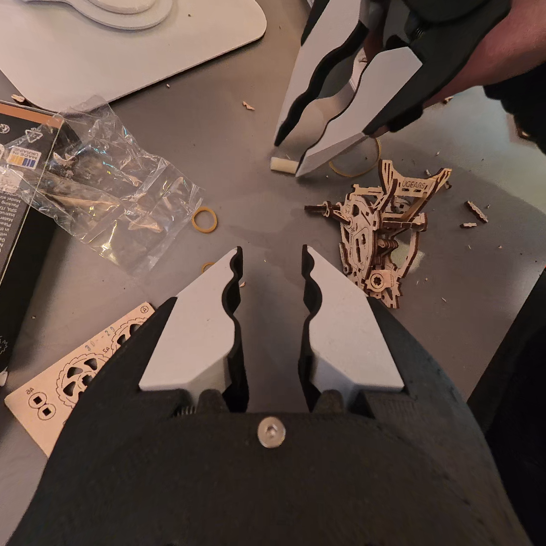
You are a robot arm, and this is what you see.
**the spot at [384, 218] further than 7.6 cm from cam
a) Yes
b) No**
a)

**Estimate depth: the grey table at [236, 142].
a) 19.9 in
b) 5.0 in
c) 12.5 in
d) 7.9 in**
d)

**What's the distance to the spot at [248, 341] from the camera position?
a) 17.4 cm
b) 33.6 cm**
a)

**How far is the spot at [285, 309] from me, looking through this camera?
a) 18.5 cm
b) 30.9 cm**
a)

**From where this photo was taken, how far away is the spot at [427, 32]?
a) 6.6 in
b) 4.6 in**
b)

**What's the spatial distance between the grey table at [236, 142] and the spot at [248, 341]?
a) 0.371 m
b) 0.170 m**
b)

